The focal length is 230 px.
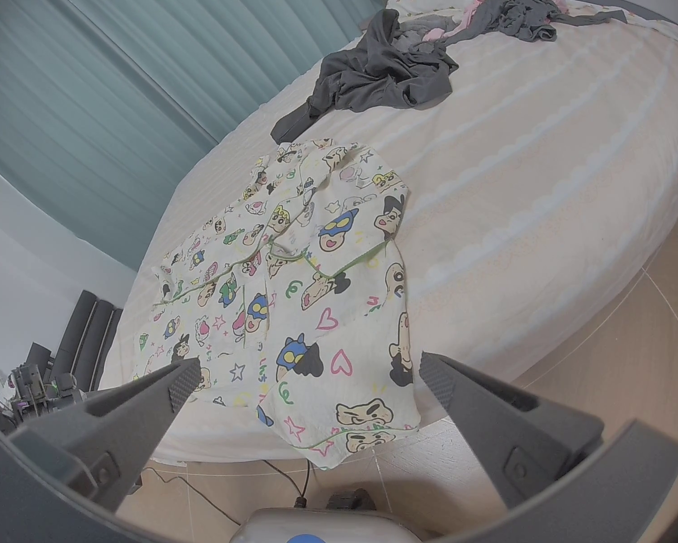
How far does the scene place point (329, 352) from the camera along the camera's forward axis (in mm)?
202

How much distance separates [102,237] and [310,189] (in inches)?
97.67

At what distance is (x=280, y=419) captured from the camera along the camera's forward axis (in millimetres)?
205

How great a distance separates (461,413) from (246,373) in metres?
0.230

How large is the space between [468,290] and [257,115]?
1.223m

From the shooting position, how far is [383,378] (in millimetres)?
184

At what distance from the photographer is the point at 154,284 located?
557mm

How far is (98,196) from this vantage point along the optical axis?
4.119 feet

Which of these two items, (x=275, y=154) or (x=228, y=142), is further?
(x=228, y=142)

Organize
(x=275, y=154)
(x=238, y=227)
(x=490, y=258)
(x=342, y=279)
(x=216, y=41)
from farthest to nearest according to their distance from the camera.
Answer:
(x=216, y=41) > (x=275, y=154) > (x=238, y=227) > (x=342, y=279) > (x=490, y=258)

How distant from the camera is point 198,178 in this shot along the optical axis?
0.939 metres

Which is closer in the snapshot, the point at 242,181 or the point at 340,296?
the point at 340,296

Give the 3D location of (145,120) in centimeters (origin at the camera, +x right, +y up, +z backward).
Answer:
(-131.3, 102.0, -105.5)

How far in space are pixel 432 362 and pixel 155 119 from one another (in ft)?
6.327

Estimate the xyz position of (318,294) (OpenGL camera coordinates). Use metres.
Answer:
(-0.019, -0.022, -0.227)

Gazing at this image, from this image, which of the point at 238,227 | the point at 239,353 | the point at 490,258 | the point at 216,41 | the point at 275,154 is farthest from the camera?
the point at 216,41

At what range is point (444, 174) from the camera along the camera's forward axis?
0.782 feet

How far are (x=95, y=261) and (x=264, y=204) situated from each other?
2.398m

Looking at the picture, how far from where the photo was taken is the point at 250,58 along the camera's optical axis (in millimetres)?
1024

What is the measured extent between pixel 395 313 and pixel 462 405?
0.120 meters

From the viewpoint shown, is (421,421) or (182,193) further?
(182,193)

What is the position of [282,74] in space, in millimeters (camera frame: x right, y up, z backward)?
(-331, 1274, -1167)

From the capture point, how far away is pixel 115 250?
1.640 m
